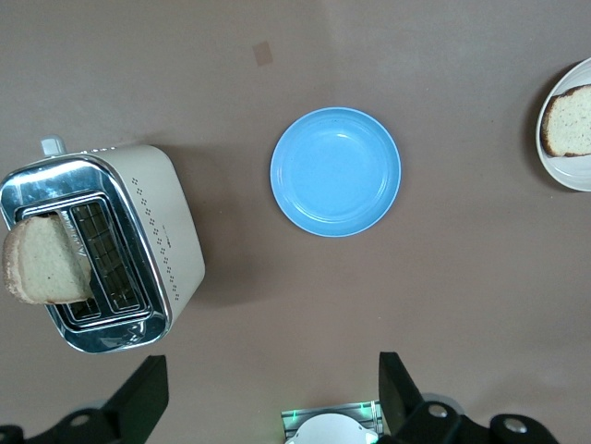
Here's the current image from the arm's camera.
Should the camera pan right to bring the toaster to the centre of the shot?
no
If only the right half of the picture were kept, would the toaster be cropped out?
yes
